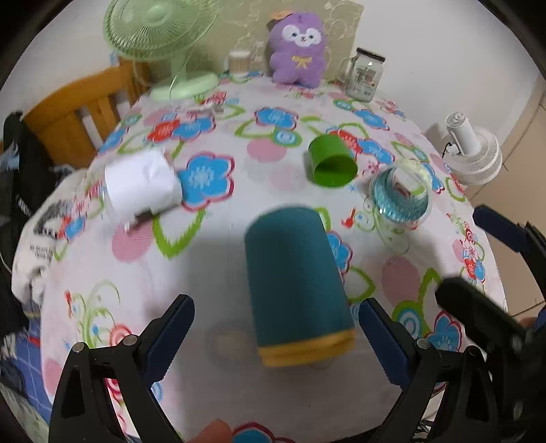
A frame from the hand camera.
Input: Scrolling through this picture from its upper end, which of the white-wrapped jar or the teal cup do you come across first?
Output: the white-wrapped jar
Input: If a line-scan sensor read this frame column by column starting from the right edge, which would it capture first, the white-wrapped jar or the teal cup?
Output: the teal cup
Input: After rotating the picture a whole turn, is the white-wrapped jar on the right or left of the teal cup?
Output: left
Input: Reading the picture upward from its lower edge, which comes last, the white-wrapped jar or the teal cup?
Output: the white-wrapped jar
